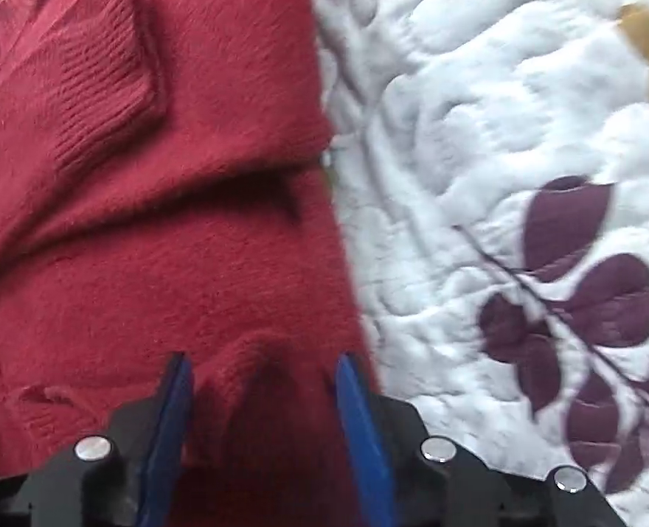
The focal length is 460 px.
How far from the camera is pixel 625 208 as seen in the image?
0.310 ft

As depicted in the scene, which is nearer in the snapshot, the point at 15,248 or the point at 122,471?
the point at 122,471

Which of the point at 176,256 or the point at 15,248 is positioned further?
the point at 15,248

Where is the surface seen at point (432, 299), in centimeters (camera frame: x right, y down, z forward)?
(3.3, 1.1, 13.6)

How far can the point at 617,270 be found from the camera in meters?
0.094

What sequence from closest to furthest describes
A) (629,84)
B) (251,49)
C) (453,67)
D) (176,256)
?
1. (629,84)
2. (453,67)
3. (251,49)
4. (176,256)

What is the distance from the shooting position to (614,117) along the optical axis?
0.317 feet

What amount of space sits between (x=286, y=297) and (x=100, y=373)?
0.364 ft

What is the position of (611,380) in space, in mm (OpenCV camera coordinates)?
(72, 28, 94)

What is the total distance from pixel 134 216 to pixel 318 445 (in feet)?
0.394

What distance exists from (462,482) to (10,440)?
290 millimetres

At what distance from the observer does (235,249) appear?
0.522 feet

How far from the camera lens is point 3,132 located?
8.84 inches

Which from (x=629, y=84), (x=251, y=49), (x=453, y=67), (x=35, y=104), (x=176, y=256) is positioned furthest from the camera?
(x=35, y=104)

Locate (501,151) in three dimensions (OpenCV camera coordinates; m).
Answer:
(0.047, -0.029, 0.112)

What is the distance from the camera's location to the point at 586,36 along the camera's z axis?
0.095m

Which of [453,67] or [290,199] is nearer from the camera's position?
[453,67]

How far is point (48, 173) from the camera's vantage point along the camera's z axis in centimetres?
19.6

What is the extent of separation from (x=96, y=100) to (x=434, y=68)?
0.515 feet

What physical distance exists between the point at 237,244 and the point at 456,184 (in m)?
0.078

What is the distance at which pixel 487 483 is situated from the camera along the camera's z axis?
0.070 metres

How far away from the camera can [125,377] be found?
0.187m

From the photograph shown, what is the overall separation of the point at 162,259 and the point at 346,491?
11.4 cm
